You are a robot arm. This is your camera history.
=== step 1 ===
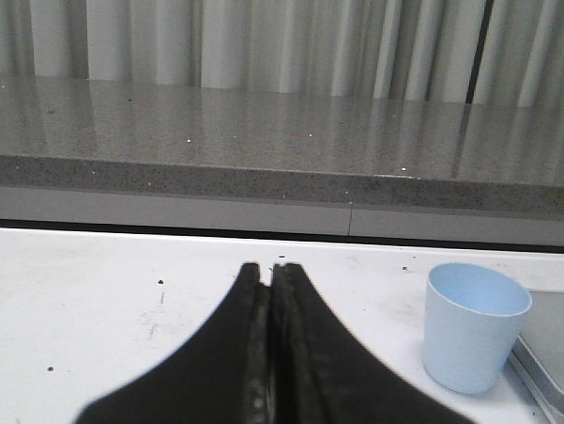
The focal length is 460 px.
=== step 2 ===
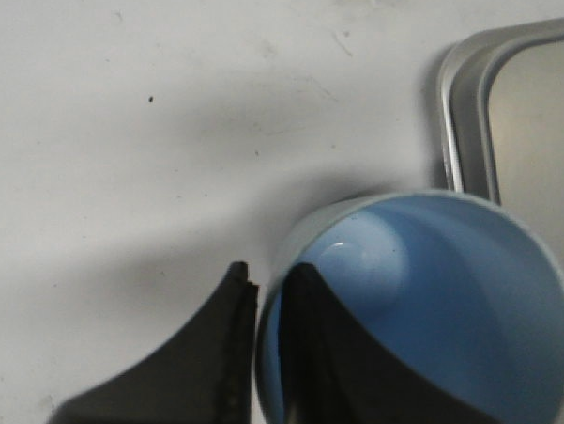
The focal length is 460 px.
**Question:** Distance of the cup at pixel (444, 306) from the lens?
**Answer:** 16.8 centimeters

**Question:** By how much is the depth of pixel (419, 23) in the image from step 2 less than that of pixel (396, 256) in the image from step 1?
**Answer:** 39.9 centimeters

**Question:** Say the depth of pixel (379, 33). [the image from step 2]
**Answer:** 18.0 centimeters

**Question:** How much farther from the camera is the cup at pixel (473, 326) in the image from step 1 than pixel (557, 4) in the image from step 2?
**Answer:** 16.3 centimeters

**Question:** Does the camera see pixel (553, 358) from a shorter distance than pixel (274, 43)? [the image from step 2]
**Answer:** yes

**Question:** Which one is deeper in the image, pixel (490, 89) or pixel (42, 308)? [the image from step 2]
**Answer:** pixel (42, 308)

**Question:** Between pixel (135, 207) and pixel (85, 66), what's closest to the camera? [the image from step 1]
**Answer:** pixel (135, 207)

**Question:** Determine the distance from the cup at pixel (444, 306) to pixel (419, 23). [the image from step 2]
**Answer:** 10.9 centimeters

